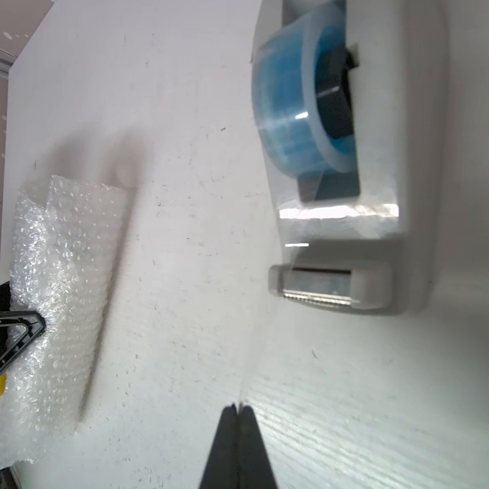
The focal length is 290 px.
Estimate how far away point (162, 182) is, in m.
0.23
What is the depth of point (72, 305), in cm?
24.8
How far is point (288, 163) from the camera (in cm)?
9.7
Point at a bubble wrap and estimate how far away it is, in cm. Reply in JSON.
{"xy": [65, 232], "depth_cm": 22.2}
